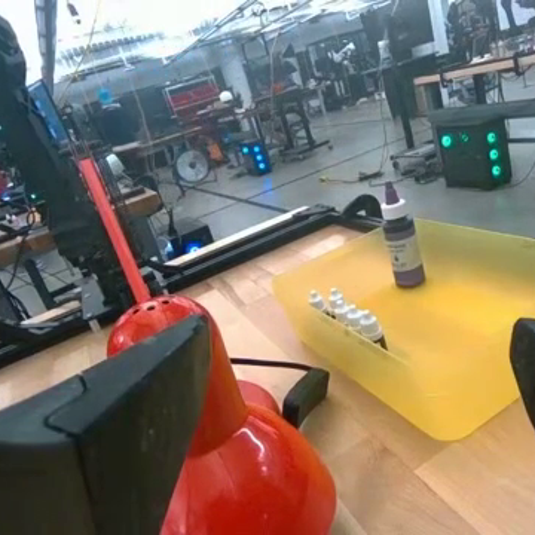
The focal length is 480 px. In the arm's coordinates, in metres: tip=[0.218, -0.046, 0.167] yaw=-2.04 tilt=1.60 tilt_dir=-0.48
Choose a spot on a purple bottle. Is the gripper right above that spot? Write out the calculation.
Purple bottle: at (401, 245)
Where the gripper would land: below the image
Error right in the image ≈ 0.050 m
Error up in the image ≈ 0.406 m
Image right, in the arm's axes = (cos(yaw), sin(yaw)) = (cos(-2.04), sin(-2.04)) = (-0.452, -0.892)
Image up, in the arm's axes = (-sin(yaw), cos(yaw)) = (0.892, -0.452)
Move = error right × image right + error up × image up = 0.050 × (-0.452, -0.892) + 0.406 × (0.892, -0.452) = (0.340, -0.228) m
New position = tip + move = (0.218, -0.046) + (0.340, -0.228) = (0.558, -0.274) m
Distance to move = √(0.340² + (-0.228)²) = 0.409 m
Lined up (within 0.02 m)? 0.409 ≥ 0.02, so no
